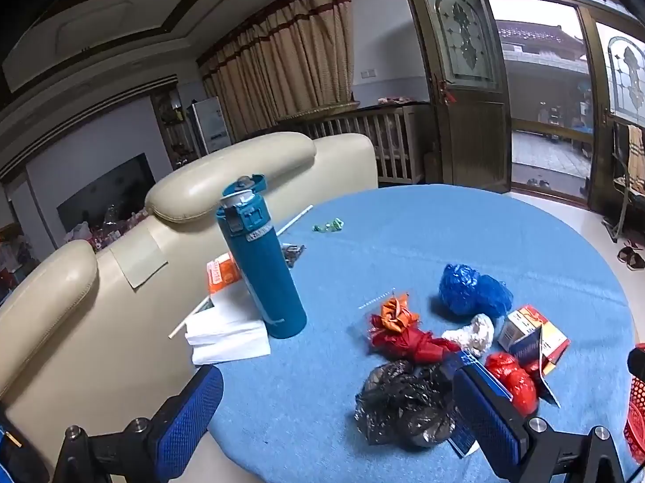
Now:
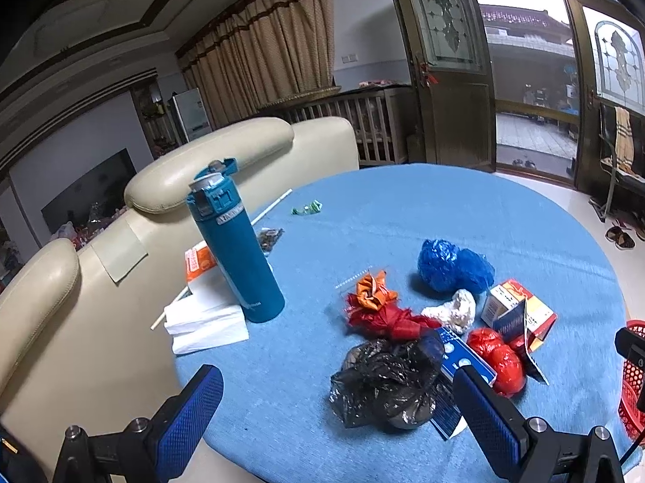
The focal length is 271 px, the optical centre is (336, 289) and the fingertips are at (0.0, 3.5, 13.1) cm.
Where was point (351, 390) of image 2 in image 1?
[374, 409]
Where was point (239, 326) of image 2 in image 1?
[261, 341]
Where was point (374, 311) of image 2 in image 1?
[397, 333]
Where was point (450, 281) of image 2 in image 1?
[469, 306]
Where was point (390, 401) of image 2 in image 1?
[414, 421]
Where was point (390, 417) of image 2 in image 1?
[413, 436]
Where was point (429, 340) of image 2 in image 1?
[451, 363]
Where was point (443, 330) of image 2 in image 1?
[463, 353]
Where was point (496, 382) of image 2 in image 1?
[511, 405]
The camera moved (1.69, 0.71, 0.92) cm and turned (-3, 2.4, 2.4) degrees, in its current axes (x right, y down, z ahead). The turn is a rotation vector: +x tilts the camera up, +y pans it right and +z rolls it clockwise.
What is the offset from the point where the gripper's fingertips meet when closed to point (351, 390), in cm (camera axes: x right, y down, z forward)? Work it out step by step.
Match in image 1: (374, 409)
Lens distortion: too large to triangulate
Depth by eye ~ 21.8 cm
Right of the camera ~ 1.3 cm
Down from the camera ~ 8.5 cm
Offset = (right, down, depth) - fingertips = (1.3, 8.5, 21.8) - (0.0, 3.5, 13.1) = (1.3, 5.0, 8.7) cm
Would the fingertips close on that exact spot? no
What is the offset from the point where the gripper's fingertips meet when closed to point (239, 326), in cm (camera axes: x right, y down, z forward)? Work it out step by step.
Match in image 1: (261, 341)
Lens distortion: too large to triangulate
Depth by eye ~ 36.1 cm
Right of the camera ~ -13.6 cm
Down from the camera ~ 5.2 cm
Offset = (right, down, depth) - fingertips = (-13.6, 5.2, 36.1) - (0.0, 3.5, 13.1) = (-13.6, 1.7, 23.0) cm
Would the fingertips close on that exact spot? no
